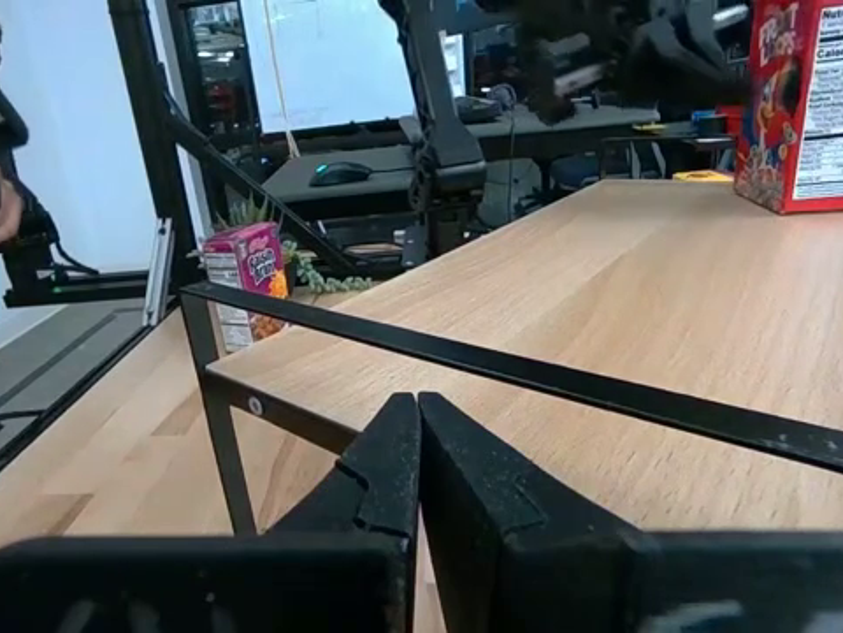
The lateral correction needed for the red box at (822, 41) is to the right.
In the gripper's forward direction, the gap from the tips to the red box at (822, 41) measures 23 cm.
